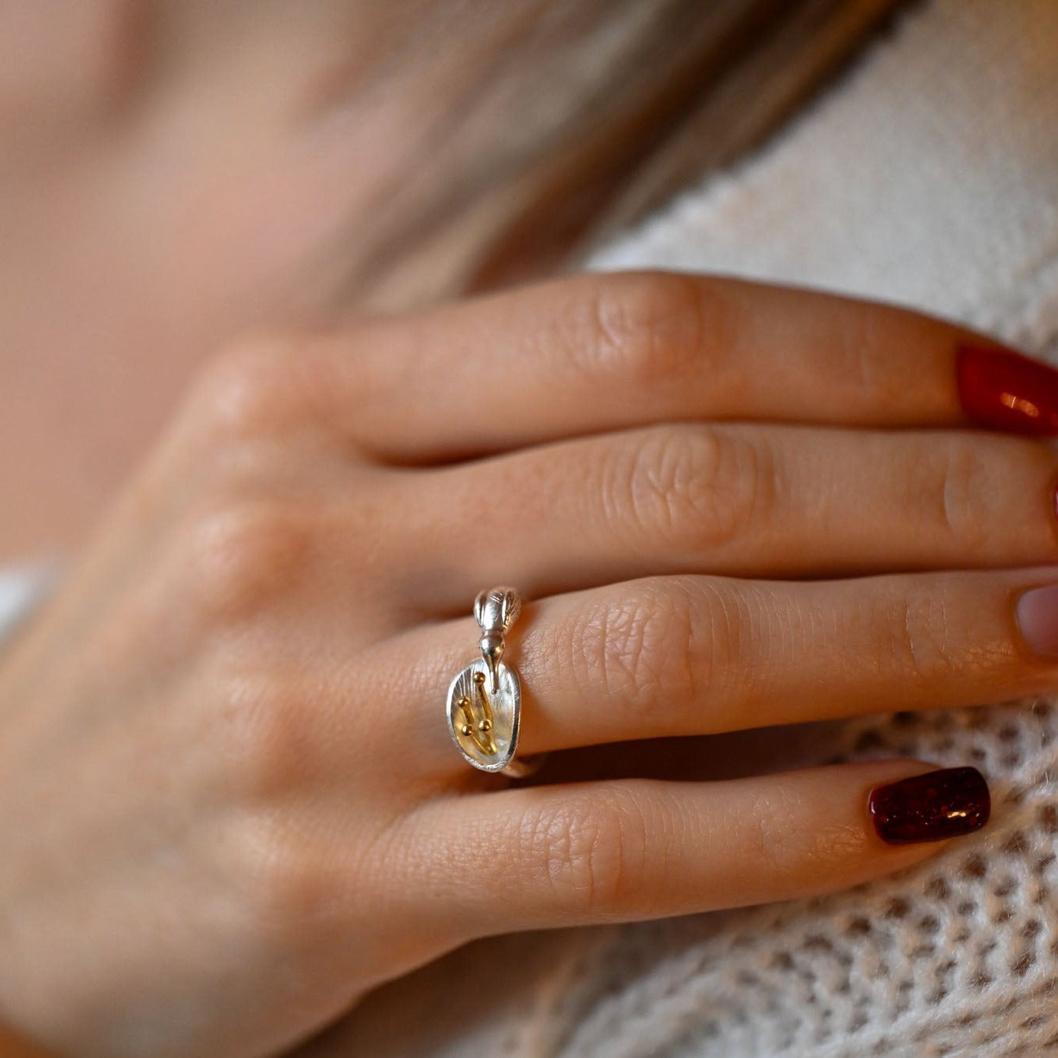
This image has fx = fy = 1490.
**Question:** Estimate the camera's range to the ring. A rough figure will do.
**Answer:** ~0.16 m.

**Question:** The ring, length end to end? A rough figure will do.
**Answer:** ~0.02 m.

